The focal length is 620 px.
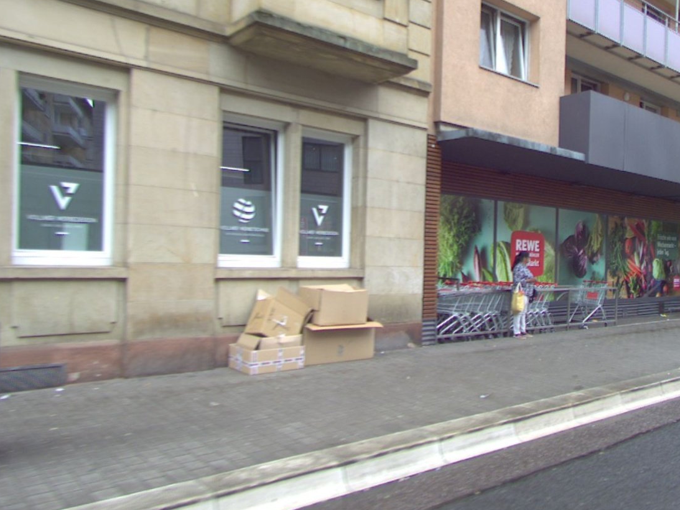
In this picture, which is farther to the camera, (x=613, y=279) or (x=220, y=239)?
(x=613, y=279)

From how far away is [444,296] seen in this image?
10.7 metres

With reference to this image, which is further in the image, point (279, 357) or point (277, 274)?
point (277, 274)

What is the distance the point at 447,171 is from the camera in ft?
37.6

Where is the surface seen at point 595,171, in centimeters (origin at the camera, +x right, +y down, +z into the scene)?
(543, -169, 1281)

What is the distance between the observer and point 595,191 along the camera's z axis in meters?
14.5

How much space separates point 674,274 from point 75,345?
1623 cm

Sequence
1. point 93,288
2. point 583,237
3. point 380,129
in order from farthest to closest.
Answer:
point 583,237, point 380,129, point 93,288

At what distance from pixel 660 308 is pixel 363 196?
37.9ft

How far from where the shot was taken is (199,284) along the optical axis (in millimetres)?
7428

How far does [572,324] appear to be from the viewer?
43.5 feet

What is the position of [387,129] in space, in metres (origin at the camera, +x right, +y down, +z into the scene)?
(0.71, -1.80, 9.17)

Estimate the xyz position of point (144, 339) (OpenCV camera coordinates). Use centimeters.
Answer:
(-218, 92, 704)

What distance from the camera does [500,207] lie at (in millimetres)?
12502

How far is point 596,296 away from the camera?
13.2 metres

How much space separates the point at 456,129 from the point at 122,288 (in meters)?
5.38

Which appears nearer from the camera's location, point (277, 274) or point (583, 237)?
point (277, 274)

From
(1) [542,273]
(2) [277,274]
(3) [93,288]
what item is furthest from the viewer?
(1) [542,273]

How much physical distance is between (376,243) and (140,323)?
11.6 ft

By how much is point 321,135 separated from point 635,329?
7.83 m

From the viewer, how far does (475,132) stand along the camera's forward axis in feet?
30.4

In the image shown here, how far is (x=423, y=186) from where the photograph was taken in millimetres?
9598

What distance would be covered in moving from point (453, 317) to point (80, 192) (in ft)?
21.5
